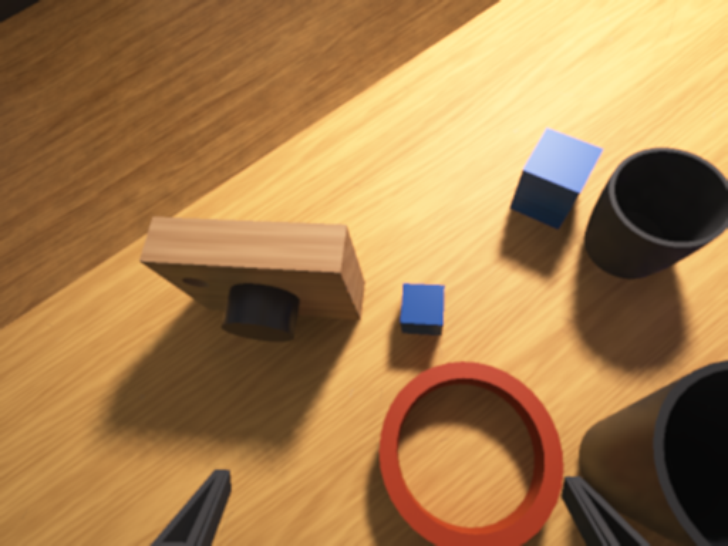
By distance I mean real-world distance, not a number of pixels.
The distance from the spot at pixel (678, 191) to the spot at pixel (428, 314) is 16.5 cm.
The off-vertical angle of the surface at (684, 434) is 6°.
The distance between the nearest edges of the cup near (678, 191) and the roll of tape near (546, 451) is 9.3 cm.
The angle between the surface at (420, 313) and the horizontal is 0°.
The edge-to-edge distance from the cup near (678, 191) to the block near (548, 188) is 1.0 cm.
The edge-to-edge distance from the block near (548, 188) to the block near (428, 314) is 8.0 cm.
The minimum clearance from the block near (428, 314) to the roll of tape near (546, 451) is 2.1 cm.
